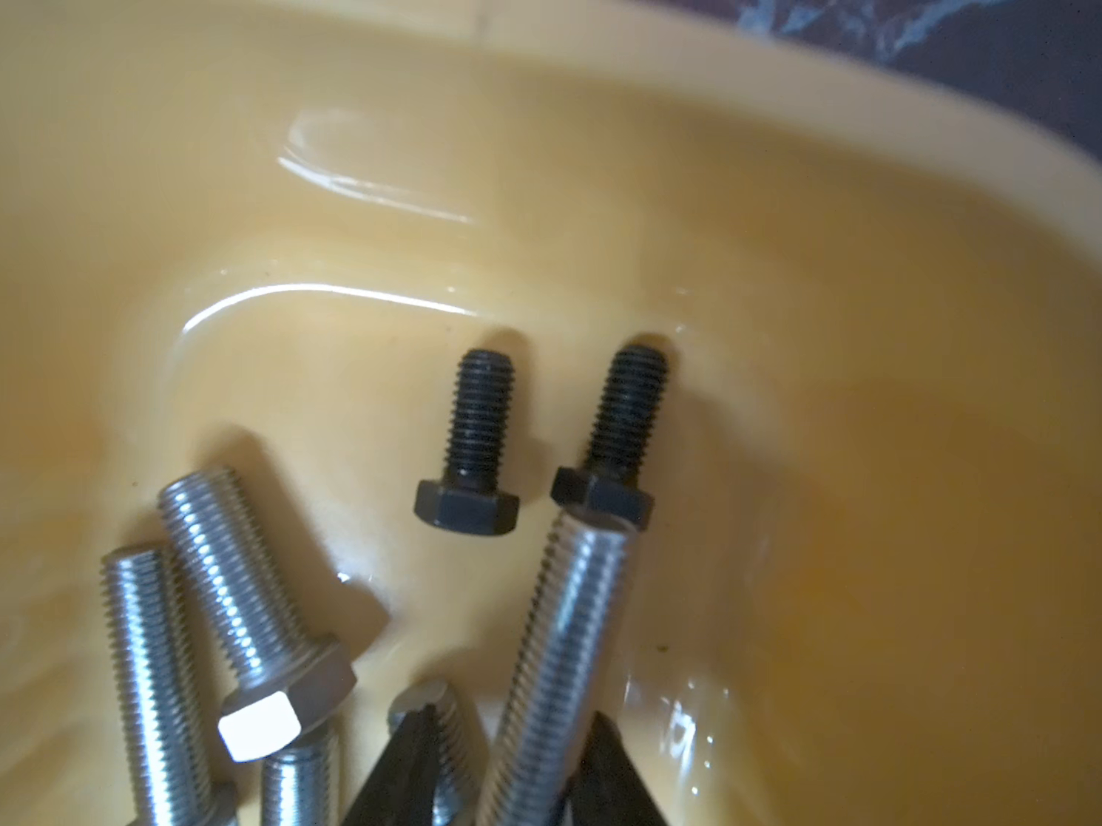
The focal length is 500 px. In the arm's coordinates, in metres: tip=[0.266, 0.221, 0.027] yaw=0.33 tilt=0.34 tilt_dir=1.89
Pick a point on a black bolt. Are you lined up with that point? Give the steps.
Black bolt: pixel (459, 503)
Going straight down, the gripper lands at: (502, 731)
Error right in the picture ≈ -0.008 m
Error up in the picture ≈ 0.041 m
Picture right, in the arm's axes = (cos(yaw), sin(yaw)) = (cos(0.33), sin(0.33)) = (0.946, 0.324)
Picture up, in the arm's axes = (-sin(yaw), cos(yaw)) = (-0.324, 0.946)
Move = error right · picture right + error up · picture up = -0.008 · (0.946, 0.324) + 0.041 · (-0.324, 0.946) = (-0.021, 0.036) m
Target = tip + move = (0.266, 0.221) + (-0.021, 0.036) = (0.245, 0.257) m
Distance to move = √((-0.021)² + 0.036²) = 0.042 m
Lined up (within 0.02 m)? 0.042 ≥ 0.02, so no
